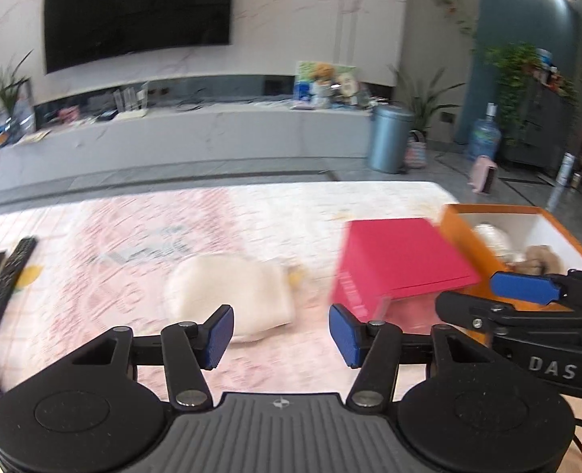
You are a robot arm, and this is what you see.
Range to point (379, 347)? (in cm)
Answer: Approx. 8.4cm.
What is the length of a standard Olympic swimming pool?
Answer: A standard Olympic swimming pool is 50 metres long.
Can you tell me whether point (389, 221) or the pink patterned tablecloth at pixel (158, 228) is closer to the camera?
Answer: Point (389, 221).
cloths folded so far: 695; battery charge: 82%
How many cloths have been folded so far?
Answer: 695 cloths have been folded so far.
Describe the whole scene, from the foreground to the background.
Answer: A black gripper with blue pads reaches over a table with a pale, pink-patterned covering, where a white cloth, a red box-like object and an open orange box are set out. Part of another black robotic gripper comes in from the right. Behind the table are a long white ledge, a dark screen on the wall, a grey bin and some green plants.
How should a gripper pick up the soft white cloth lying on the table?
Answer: Pinch a raised fold or an edge gently and lift it slowly so that the gripper doesn't drag the tablecloth along.
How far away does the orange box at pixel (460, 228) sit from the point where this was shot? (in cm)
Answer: Approx. 34.7cm.
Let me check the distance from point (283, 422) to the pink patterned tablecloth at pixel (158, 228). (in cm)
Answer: Approx. 46.8cm.
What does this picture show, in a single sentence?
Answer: It shows a robot gripper's view of a patterned table holding a white cloth, a red box-like object and an open orange box, with a room behind.
